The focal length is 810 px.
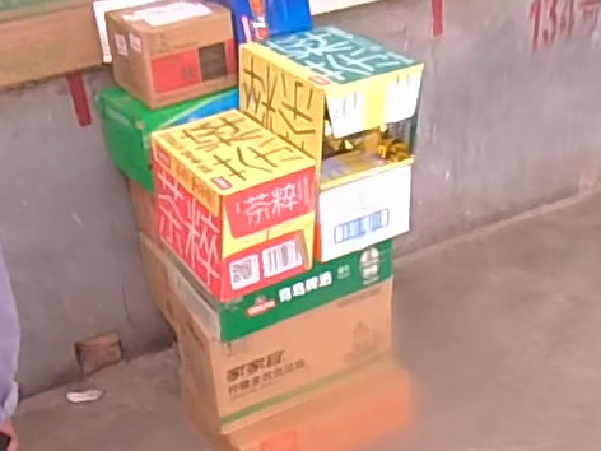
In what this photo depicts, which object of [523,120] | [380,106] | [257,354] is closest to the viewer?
[380,106]

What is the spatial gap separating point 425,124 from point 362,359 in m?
0.790

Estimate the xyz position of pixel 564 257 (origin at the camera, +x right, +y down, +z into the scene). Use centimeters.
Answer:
(76.2, 9.4, 237.5)

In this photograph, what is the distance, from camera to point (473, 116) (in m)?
2.277

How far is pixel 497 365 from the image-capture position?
194.6cm

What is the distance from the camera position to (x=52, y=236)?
1.818 meters

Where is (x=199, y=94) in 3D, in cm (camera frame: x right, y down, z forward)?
(-20.3, -26.1, 161.3)

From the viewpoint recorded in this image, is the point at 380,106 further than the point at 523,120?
No

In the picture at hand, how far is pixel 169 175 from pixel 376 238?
0.403 m

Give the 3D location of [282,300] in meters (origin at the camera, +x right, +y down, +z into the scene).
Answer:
(-0.035, 0.140, 1.519)

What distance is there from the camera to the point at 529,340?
6.639ft

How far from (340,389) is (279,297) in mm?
299

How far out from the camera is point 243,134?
4.977 feet

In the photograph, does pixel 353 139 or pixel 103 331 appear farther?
pixel 103 331

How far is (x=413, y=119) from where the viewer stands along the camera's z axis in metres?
1.485

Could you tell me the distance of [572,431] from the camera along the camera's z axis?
5.484 feet

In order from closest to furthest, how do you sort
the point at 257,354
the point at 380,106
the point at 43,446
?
the point at 380,106 < the point at 257,354 < the point at 43,446

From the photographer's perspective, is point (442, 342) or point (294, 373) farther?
point (442, 342)

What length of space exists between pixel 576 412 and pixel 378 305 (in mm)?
466

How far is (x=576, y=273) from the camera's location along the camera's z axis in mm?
2273

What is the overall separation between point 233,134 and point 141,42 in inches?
9.71

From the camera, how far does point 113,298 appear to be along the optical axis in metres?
1.964

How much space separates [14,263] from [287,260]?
72.1cm
